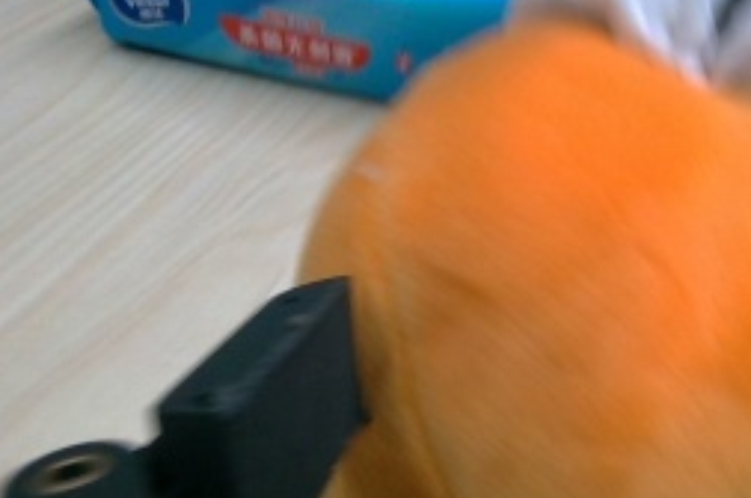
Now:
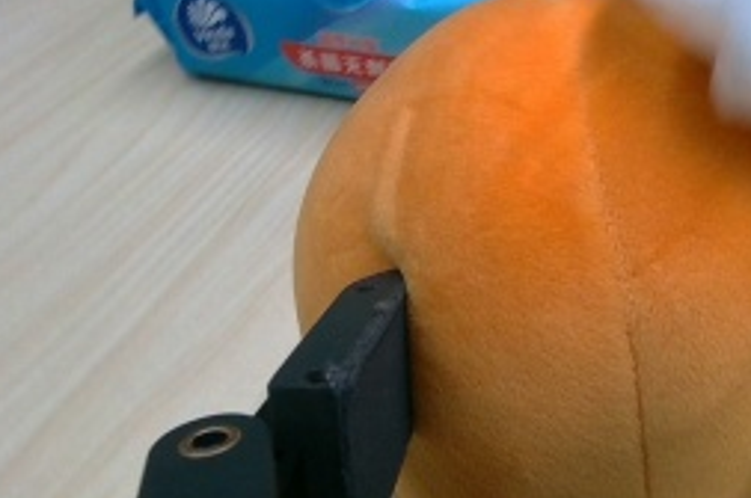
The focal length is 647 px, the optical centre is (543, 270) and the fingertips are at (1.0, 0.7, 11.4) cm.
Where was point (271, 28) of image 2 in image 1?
[210, 0]
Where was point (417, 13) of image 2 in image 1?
out of view
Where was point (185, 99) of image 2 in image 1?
[109, 66]
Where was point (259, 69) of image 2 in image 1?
[194, 42]
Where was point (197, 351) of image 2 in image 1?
[114, 321]
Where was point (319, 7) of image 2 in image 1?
out of view
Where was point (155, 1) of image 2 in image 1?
out of view
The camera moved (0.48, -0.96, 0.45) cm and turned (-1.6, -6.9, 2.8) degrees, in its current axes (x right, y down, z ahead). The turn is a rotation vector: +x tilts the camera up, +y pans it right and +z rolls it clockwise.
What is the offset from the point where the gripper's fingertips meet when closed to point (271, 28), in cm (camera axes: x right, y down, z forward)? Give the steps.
Match in image 1: (210, 0)
Lens distortion: small
Without the rotation = (210, 0) rotated by (1.6, 6.9, -2.8) degrees = (288, 8)
Parallax in y = 8 - 28 = -20 px
Pixels from centre = 8 - 270 = -262 px
Depth = (focal length * move down - pixels from centre * move ahead) / parallax = (647 * (-0.96) - (-262) * 0.45) / (-20) = (-621.12 - (-117.9)) / (-20) = -503.22 / (-20) = 25.2 cm
Right of the camera = (x - centre x) * depth / focal length = (271 - 543) * 25.2 / 647 = -10.6 cm
Down from the camera = (y - centre y) * depth / focal length = (28 - 270) * 25.2 / 647 = -9.4 cm
From the fingertips = (right, down, depth) - fingertips = (-10.6, -9.4, 25.2) - (1.0, 0.7, 11.4) = (-11.6, -10.1, 13.8) cm
Between the fingers? no
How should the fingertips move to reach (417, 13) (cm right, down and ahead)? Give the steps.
Match in image 1: out of view, so can't triangulate
Depth by eye ≈ 23.5 cm
Right of the camera = (x - centre x) * depth / focal length = (417 - 543) * 23.5 / 647 = -4.6 cm
Down from the camera = (y - centre y) * depth / focal length = (13 - 270) * 23.5 / 647 = -9.3 cm
From the fingertips = (right, down, depth) - fingertips = (-4.6, -9.3, 23.5) - (1.0, 0.7, 11.4) = (-5.6, -10.0, 12.1) cm
Between the fingers? no
